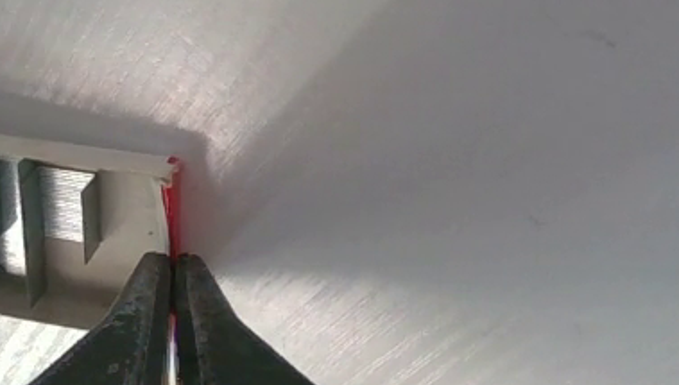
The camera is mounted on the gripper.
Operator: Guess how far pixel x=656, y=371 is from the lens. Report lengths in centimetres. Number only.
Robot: 14.0
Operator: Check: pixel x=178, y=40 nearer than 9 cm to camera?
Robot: no
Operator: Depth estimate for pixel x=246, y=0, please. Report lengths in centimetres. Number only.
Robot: 12.4
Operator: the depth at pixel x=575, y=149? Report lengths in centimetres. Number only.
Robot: 12.5
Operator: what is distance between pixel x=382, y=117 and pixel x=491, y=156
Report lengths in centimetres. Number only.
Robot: 1.8
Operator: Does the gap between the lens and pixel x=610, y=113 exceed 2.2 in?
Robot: yes
